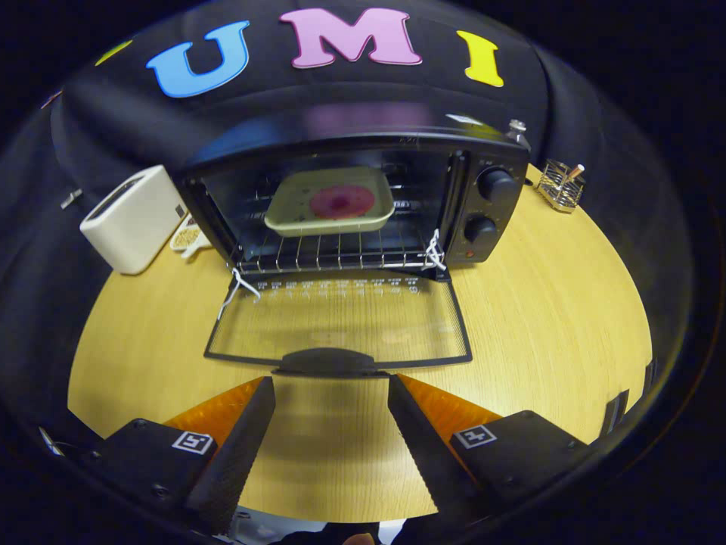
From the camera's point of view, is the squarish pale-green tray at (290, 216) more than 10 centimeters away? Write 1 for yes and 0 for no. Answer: 1
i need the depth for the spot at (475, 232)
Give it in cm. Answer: 24.3
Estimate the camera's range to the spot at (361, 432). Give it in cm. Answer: 19.5
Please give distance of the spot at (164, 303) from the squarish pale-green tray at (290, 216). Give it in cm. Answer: 27.2
